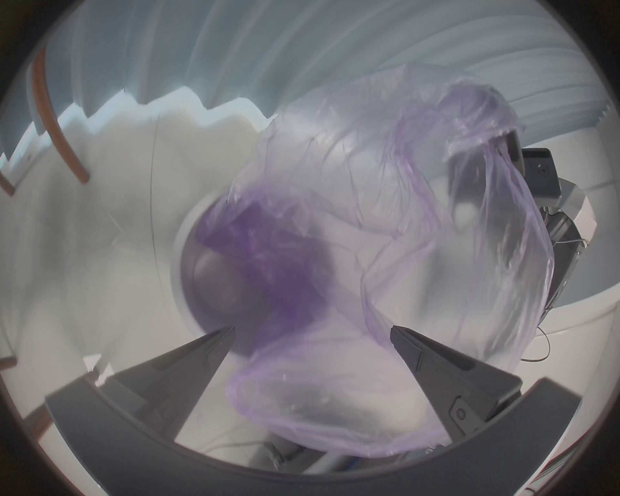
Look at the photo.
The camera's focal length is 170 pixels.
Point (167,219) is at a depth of 12.0 inches.
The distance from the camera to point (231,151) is 16.8 inches.
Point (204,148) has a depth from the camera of 14.8 inches.
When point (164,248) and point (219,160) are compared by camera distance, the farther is point (219,160).
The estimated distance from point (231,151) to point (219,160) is 2.1 inches.
